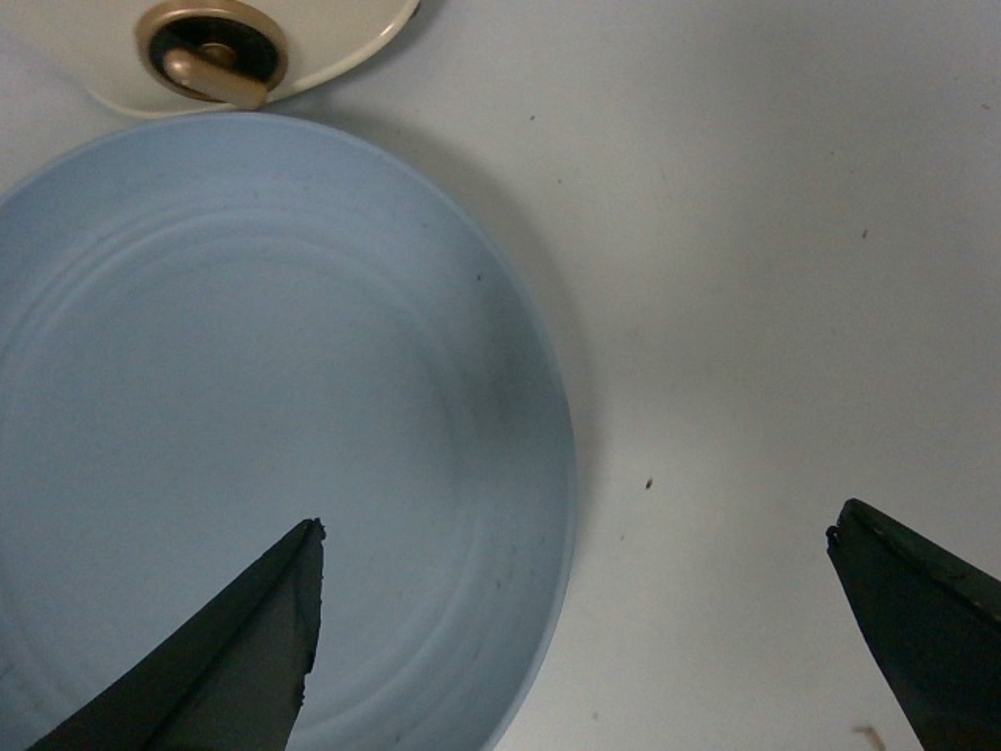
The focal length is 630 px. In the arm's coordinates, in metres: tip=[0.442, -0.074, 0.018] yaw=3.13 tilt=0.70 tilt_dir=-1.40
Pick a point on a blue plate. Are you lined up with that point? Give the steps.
Blue plate: pixel (251, 438)
Going straight down, the gripper lands at: (566, 507)
Error right in the picture ~ -0.102 m
Error up in the picture ~ 0.019 m
Picture right, in the arm's axes = (cos(yaw), sin(yaw)) = (cos(3.13), sin(3.13)) = (-1.000, 0.012)
Picture up, in the arm's axes = (-sin(yaw), cos(yaw)) = (-0.012, -1.000)
Move = error right * picture right + error up * picture up = -0.102 * (-1.000, 0.012) + 0.019 * (-0.012, -1.000) = (0.102, -0.020) m
Target = tip + move = (0.442, -0.074) + (0.102, -0.020) = (0.544, -0.094) m
Distance to move = sqrt(0.102**2 + (-0.020)**2) = 0.104 m
Lined up (within 0.02 m)? 0.104 >= 0.02, so no
